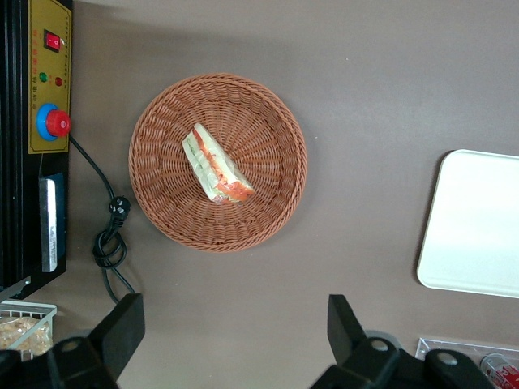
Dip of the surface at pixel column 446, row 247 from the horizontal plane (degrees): 1°
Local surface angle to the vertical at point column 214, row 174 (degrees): 49°
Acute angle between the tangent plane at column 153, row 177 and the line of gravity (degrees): 35°
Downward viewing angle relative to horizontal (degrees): 81°
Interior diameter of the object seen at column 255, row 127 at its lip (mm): 272 millimetres
